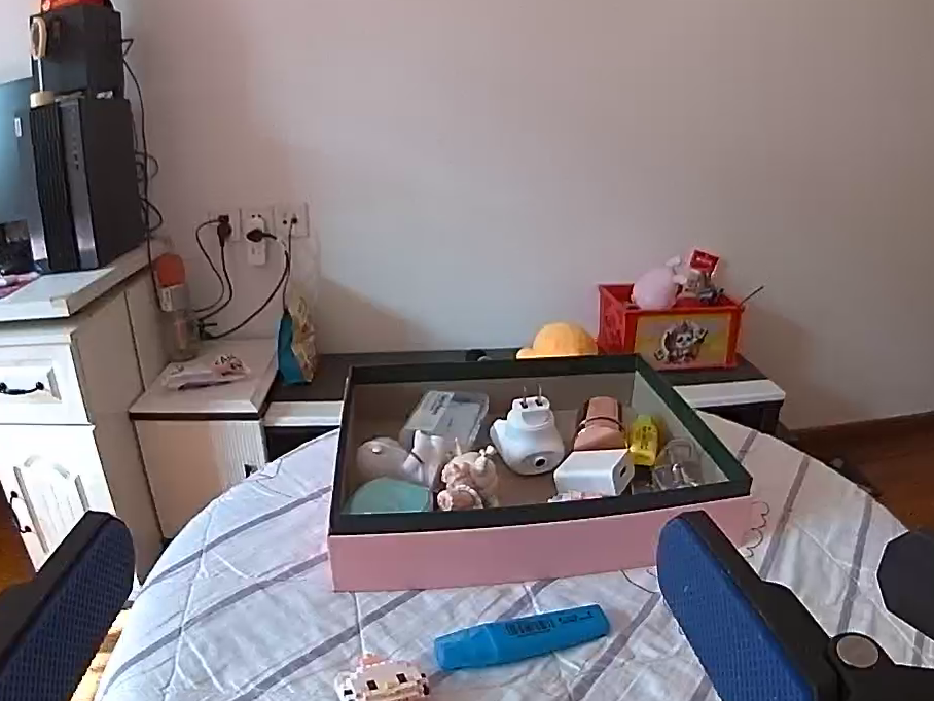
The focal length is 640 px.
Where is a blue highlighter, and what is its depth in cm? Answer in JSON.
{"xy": [521, 634], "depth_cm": 31.8}
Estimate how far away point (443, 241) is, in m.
1.547
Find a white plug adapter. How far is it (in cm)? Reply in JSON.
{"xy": [529, 443], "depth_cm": 47.9}
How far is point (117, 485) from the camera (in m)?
1.215
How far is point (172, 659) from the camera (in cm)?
31.5
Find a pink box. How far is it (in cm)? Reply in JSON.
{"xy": [507, 557], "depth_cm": 37.2}
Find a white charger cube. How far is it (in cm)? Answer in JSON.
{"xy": [596, 470], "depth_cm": 43.2}
